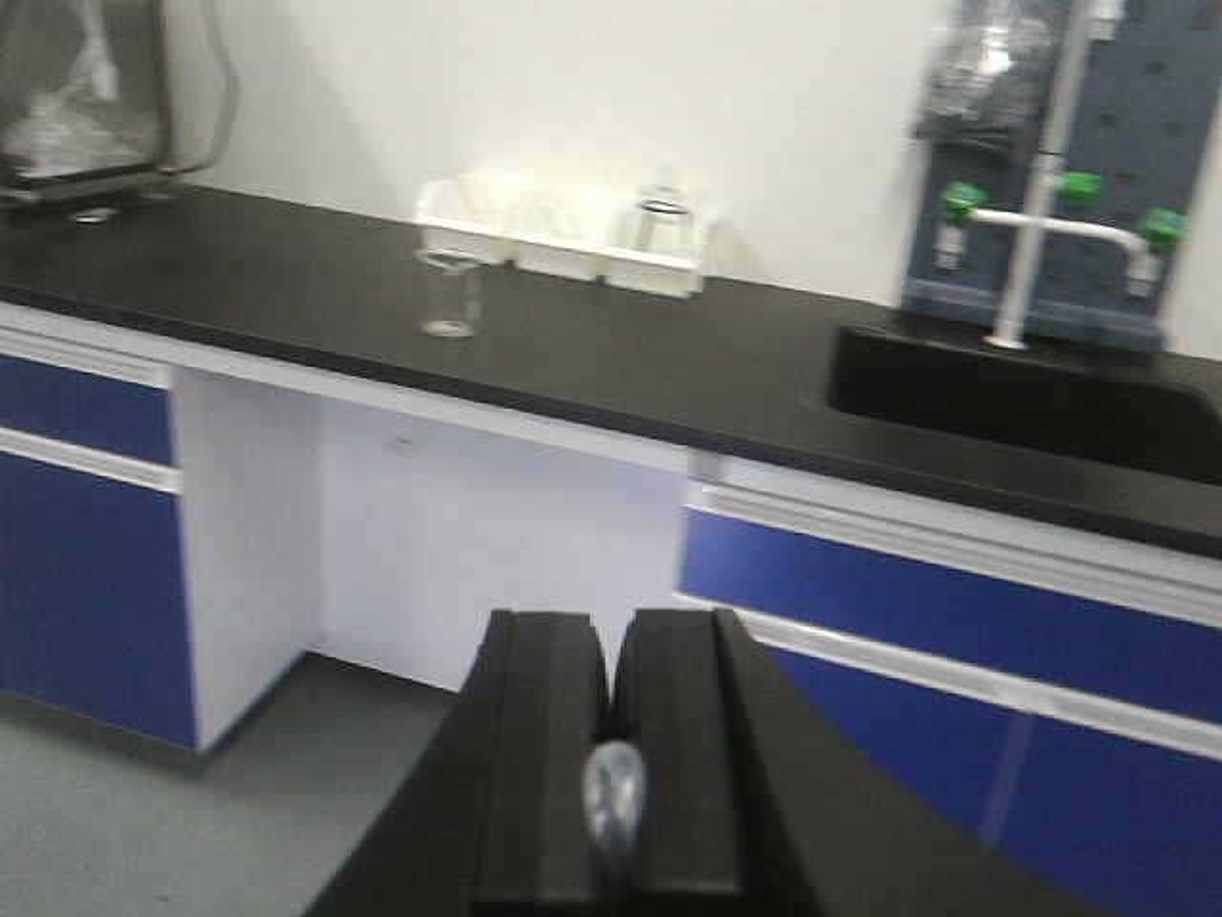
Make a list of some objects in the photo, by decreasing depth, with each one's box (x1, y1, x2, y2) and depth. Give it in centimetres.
1. white plastic tray: [414, 172, 720, 298]; 166.5 cm
2. clear plastic bag: [915, 0, 1065, 159]; 140.5 cm
3. white lab faucet: [936, 0, 1163, 350]; 135.8 cm
4. blue drawer cabinet: [0, 453, 195, 747]; 134.1 cm
5. black sink: [829, 327, 1222, 485]; 132.7 cm
6. blue drawer cabinet: [0, 352, 174, 466]; 120.3 cm
7. glass beaker: [414, 248, 481, 338]; 115.1 cm
8. blue drawer cabinet: [999, 718, 1222, 917]; 100.2 cm
9. blue drawer cabinet: [680, 510, 1222, 724]; 96.2 cm

